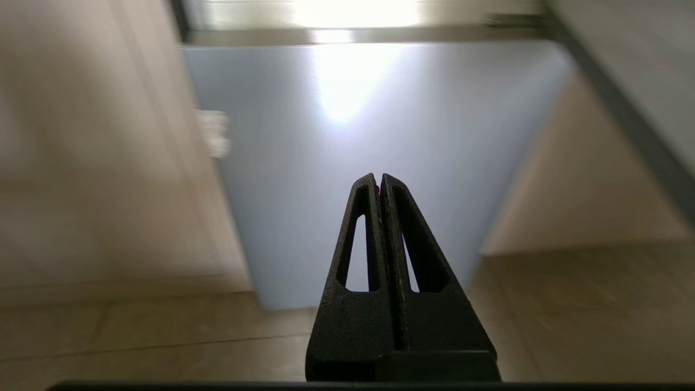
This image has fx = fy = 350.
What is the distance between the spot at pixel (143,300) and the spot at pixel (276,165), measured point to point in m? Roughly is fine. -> 0.73 m
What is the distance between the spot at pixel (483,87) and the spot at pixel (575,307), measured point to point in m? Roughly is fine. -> 0.84 m
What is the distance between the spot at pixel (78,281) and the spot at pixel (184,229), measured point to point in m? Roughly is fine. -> 0.38 m
